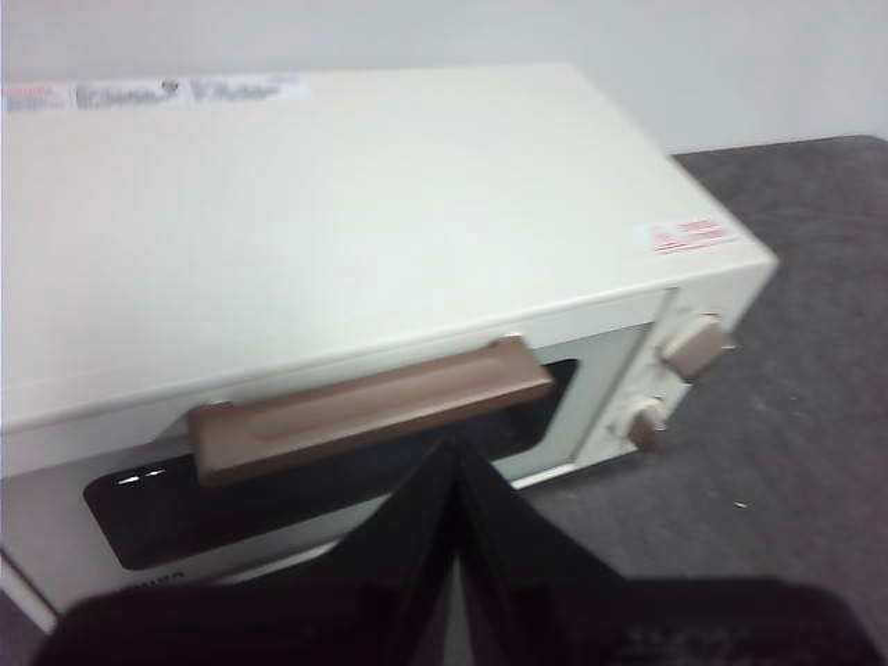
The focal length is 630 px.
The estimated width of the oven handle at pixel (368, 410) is 25 millimetres.
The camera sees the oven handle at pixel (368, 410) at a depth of 227 millimetres.
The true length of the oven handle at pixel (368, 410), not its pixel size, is 132 millimetres.
